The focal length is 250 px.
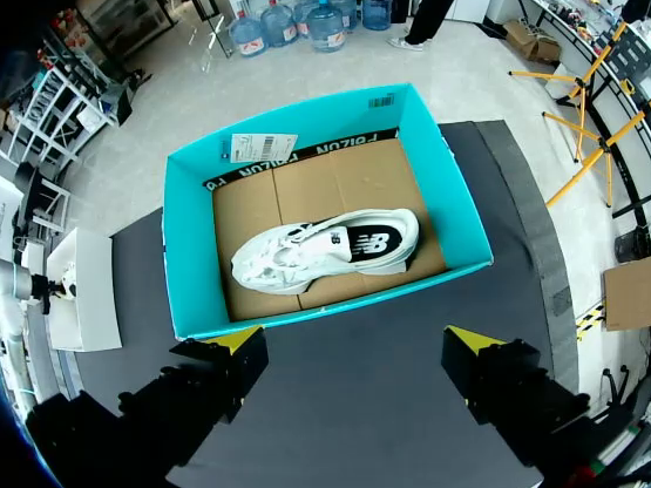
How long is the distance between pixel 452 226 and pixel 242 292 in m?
0.360

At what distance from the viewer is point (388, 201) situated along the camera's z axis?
413mm

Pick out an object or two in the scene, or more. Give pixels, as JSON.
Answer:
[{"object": "teal shoebox", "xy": [316, 305]}]

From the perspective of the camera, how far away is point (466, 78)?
4.391 ft

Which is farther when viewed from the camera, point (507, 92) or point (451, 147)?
point (507, 92)

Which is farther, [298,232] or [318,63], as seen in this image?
[318,63]

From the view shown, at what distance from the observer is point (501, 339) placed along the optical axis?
336 mm

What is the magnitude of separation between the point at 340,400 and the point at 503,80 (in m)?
2.353

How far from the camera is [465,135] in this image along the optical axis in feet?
1.399

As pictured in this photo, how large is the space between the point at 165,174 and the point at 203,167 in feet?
0.267

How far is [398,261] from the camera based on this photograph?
1.078ft

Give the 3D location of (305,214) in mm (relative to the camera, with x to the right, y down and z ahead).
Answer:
(-36, -52, 432)

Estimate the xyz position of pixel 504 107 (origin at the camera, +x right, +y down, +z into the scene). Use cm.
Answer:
(128.0, -101.8, 124.1)

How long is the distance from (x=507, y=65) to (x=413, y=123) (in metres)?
2.290

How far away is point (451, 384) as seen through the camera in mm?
337

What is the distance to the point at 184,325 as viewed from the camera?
0.286m

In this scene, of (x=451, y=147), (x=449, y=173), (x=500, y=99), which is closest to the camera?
(x=449, y=173)

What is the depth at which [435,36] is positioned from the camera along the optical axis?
1.484 metres
